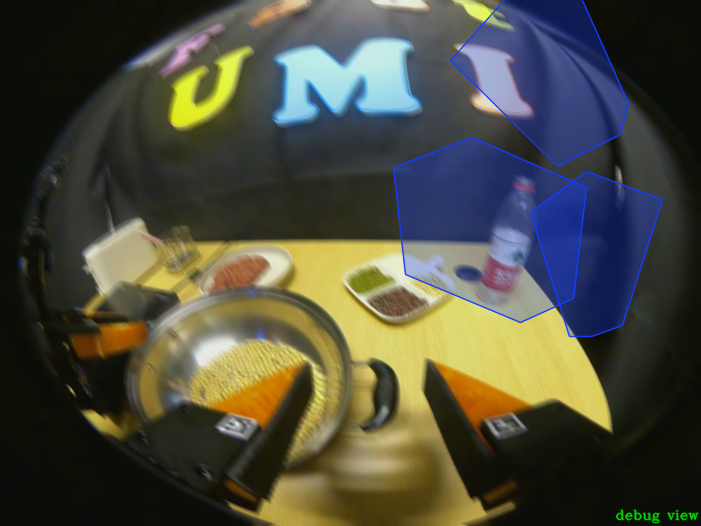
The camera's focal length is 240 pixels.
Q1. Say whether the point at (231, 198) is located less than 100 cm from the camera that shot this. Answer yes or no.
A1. Yes

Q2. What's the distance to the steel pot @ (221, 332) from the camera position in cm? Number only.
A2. 28.3

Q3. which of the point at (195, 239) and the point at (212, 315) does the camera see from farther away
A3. point at (195, 239)

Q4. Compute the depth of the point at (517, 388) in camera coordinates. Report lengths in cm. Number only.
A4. 18.4

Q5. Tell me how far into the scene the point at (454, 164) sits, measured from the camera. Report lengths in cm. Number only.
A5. 46.7

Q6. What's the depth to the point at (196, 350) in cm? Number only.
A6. 25.1

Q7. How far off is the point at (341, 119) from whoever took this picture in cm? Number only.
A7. 45.5

